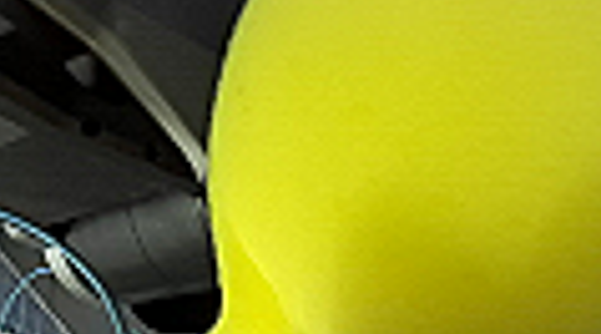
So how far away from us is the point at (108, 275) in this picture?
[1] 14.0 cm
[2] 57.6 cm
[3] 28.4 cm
[3] 28.4 cm
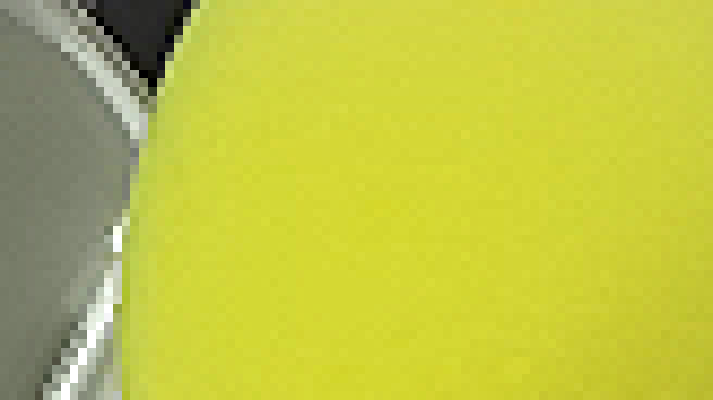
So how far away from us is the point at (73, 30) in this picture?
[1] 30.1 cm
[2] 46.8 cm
[1] 30.1 cm
